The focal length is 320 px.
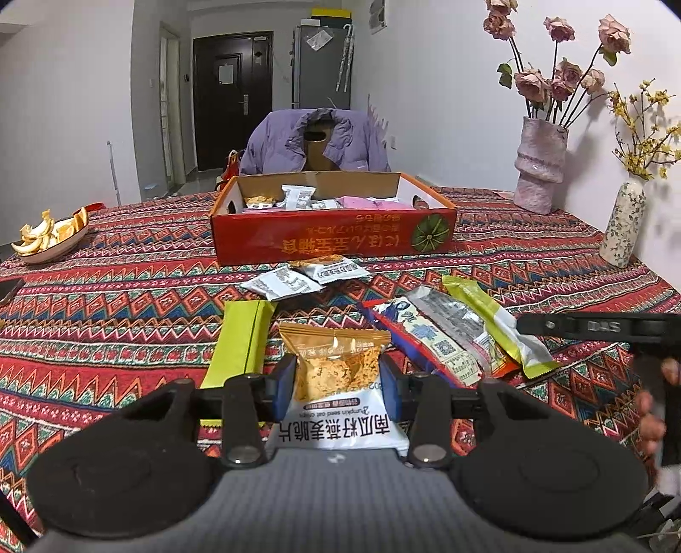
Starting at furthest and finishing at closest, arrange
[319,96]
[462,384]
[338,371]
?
[319,96]
[462,384]
[338,371]

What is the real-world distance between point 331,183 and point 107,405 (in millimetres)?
517

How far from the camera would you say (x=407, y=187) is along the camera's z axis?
568mm

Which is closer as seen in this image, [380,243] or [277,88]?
[380,243]

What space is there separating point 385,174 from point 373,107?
1962mm

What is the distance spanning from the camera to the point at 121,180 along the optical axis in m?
2.244

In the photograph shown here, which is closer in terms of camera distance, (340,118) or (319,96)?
(340,118)

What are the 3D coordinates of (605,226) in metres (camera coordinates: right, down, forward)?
(0.661, -0.141, 0.574)

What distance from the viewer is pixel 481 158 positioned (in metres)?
1.075

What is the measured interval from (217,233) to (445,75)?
1.367 meters

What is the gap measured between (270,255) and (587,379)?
395 millimetres

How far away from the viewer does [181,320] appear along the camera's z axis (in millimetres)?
301

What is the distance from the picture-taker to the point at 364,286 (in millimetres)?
369

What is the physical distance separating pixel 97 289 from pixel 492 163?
3.959ft

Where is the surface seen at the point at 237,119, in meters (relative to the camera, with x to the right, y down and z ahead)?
(-1.492, -2.426, 4.095)

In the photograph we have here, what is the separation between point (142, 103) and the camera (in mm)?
2156

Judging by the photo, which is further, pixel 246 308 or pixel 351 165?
pixel 351 165

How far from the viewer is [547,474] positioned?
0.144 feet

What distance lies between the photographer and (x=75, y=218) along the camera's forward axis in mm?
427

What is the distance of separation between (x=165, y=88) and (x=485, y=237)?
12.977 feet

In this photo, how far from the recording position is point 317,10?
2.299m

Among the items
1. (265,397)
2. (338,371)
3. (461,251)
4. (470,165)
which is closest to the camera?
(265,397)

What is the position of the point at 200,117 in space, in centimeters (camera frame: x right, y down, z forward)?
(-204.6, -245.8, 392.5)
